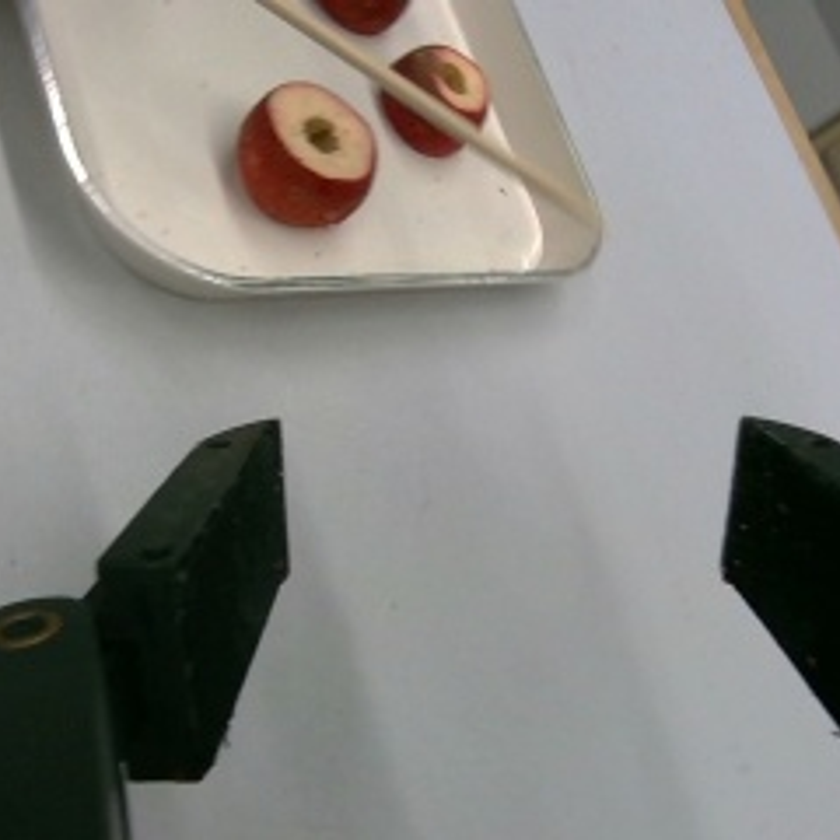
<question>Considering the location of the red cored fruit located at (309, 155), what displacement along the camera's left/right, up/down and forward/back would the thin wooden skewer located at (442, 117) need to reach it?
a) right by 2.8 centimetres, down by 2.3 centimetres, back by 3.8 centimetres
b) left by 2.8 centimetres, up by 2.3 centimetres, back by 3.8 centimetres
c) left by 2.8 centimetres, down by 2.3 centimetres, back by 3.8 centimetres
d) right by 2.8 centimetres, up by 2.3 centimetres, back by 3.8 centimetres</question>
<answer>c) left by 2.8 centimetres, down by 2.3 centimetres, back by 3.8 centimetres</answer>
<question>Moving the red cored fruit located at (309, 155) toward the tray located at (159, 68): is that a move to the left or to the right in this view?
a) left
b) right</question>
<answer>a) left</answer>
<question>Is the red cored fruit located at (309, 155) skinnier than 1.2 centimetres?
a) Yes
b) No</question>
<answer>b) No</answer>
